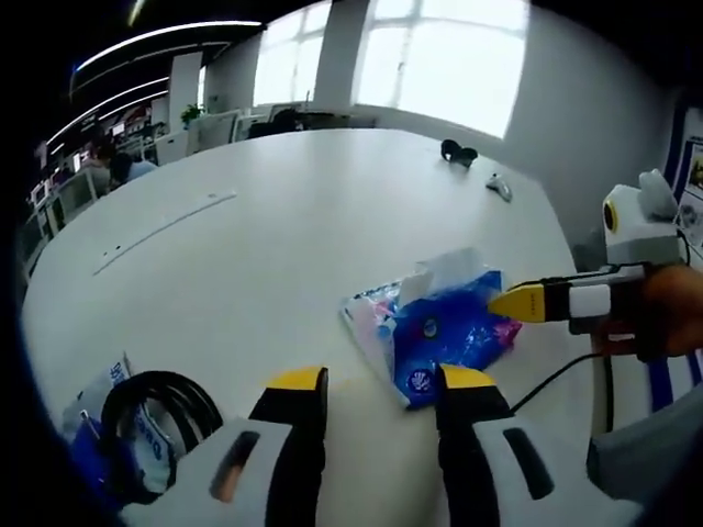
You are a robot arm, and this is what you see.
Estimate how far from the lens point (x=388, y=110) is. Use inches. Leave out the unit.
80.6
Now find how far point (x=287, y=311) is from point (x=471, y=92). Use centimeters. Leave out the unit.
237.9
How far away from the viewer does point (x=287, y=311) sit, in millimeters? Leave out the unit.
181
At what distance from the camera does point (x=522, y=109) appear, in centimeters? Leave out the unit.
134.5
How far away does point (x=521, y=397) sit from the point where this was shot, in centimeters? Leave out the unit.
14.1
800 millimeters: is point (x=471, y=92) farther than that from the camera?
yes
